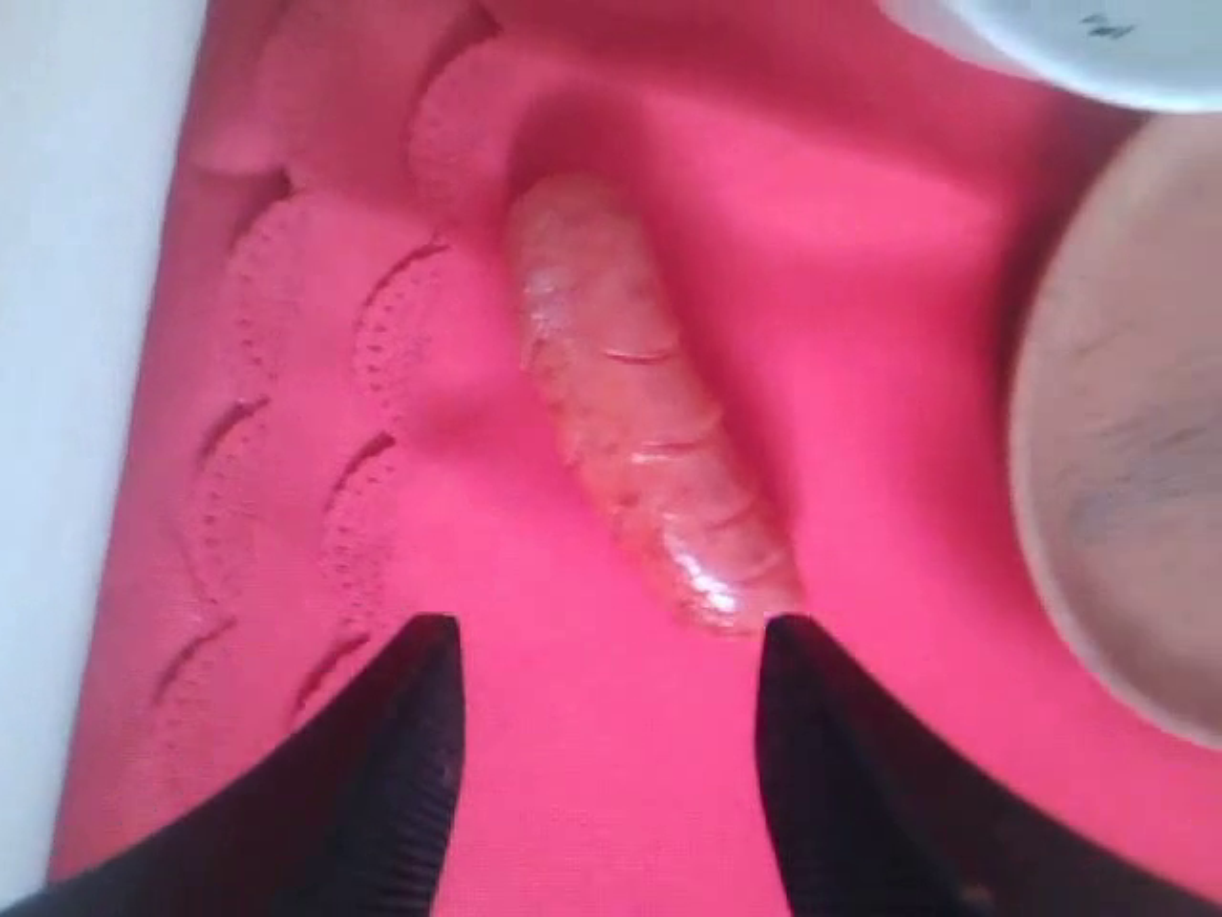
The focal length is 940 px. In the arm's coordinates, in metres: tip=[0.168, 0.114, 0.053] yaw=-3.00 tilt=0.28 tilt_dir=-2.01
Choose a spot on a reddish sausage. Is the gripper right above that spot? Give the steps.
Reddish sausage: at (629, 461)
Spot straight below the gripper: (555, 550)
Error right in the picture ≈ 0.009 m
Error up in the picture ≈ 0.022 m
Picture right, in the arm's axes = (cos(yaw), sin(yaw)) = (cos(-3.00), sin(-3.00)) = (-0.990, -0.141)
Picture up, in the arm's axes = (-sin(yaw), cos(yaw)) = (0.141, -0.990)
Move = error right × picture right + error up × picture up = 0.009 × (-0.990, -0.141) + 0.022 × (0.141, -0.990) = (-0.006, -0.023) m
Target = tip + move = (0.168, 0.114) + (-0.006, -0.023) = (0.162, 0.091) m
Distance to move = √((-0.006)² + (-0.023)²) = 0.024 m
Lined up (within 0.02 m)? 0.024 ≥ 0.02, so no
